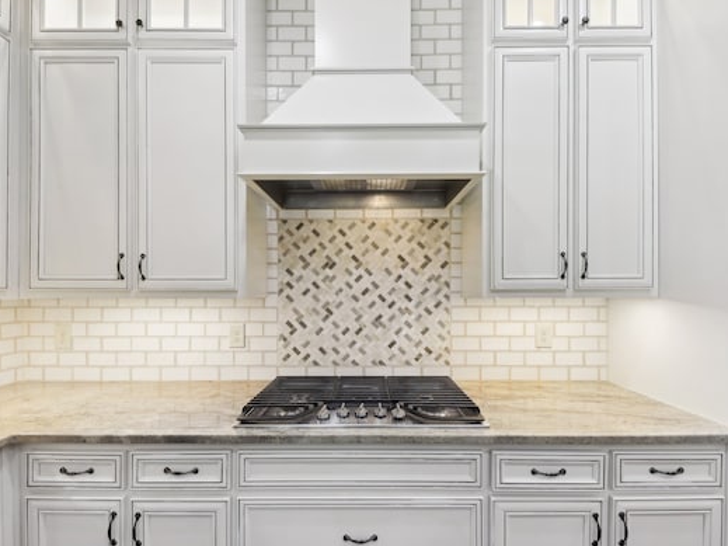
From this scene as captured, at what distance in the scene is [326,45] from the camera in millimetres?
1972

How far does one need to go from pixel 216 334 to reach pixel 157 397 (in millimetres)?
398

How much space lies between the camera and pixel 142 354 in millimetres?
2386

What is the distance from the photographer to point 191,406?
6.57 ft

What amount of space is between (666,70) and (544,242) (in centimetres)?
82

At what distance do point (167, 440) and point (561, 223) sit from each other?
1.66 meters

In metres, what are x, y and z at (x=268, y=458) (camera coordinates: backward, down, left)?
(-1.70, 0.62, 0.32)

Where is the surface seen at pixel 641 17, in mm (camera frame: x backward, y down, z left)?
(-2033, -1031, -1119)

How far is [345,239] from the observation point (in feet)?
7.97

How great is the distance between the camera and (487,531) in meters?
1.72

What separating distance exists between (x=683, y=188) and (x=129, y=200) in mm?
2155

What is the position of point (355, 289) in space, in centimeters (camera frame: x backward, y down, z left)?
(-244, 8, 4)

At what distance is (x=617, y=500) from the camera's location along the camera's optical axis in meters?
1.72

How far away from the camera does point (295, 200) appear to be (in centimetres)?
237

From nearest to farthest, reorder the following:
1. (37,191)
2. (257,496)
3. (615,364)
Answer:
(257,496) < (37,191) < (615,364)

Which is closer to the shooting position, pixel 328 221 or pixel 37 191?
pixel 37 191

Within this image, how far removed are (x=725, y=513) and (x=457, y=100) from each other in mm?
1931

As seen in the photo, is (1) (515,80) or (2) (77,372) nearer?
(1) (515,80)

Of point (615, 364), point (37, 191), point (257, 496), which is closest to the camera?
point (257, 496)

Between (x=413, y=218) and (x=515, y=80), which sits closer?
(x=515, y=80)

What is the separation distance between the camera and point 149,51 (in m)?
2.02

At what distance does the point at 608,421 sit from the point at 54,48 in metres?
2.59

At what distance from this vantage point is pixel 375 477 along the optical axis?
1.71m
